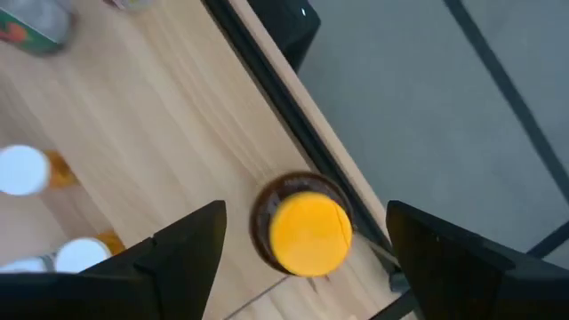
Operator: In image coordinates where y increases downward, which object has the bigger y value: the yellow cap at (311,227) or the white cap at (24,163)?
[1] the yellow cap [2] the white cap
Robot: 1
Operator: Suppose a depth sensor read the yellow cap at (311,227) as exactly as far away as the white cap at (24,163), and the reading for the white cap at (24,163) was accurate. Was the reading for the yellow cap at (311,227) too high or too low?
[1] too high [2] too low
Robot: 1
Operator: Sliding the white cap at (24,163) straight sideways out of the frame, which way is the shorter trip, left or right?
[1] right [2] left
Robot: 2
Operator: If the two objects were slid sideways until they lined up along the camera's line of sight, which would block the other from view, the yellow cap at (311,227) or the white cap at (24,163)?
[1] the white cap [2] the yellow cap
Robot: 2
